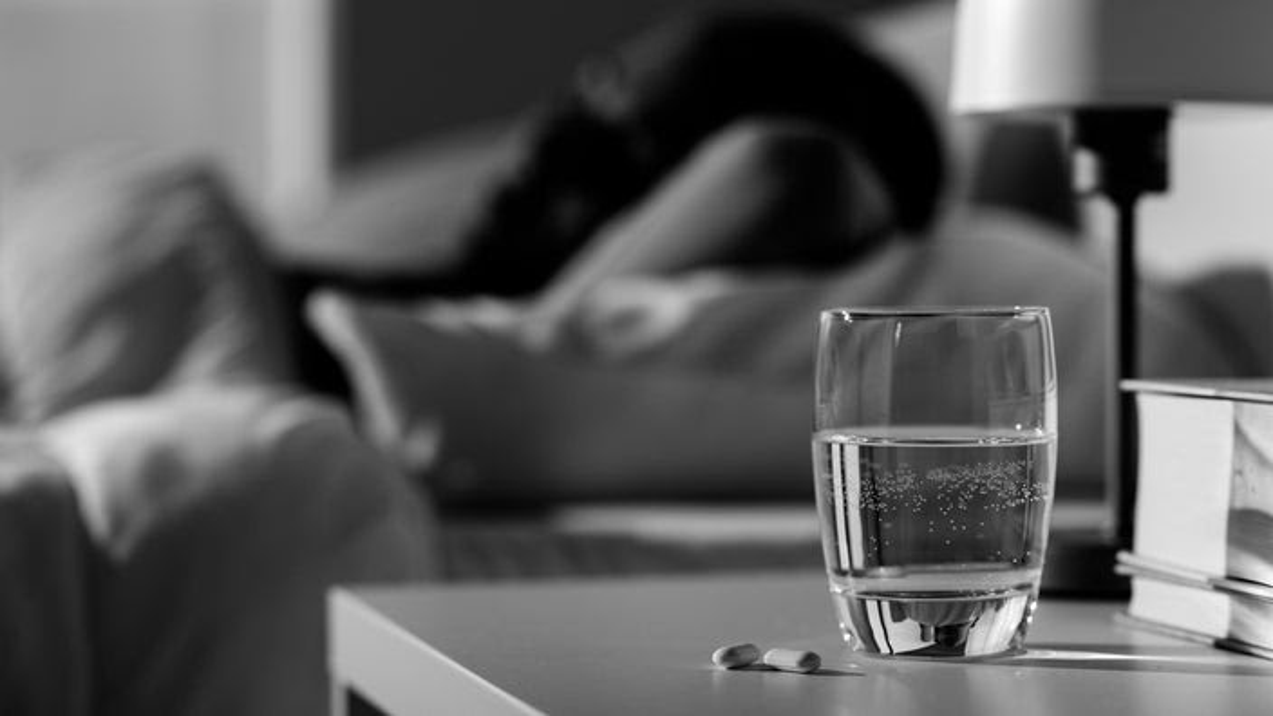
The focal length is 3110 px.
**What's the depth to the glass of water @ (933,474)? Tell me briefly.**
Somewhere near 97.9 cm.

**I'd like to know the width of the glass of water @ (933,474). Answer in a sentence.**
My estimate is 7.6 cm.

**How much does the glass of water @ (933,474) measure along its longest side? Answer in a sentence.**
It's about 11.0 cm long.

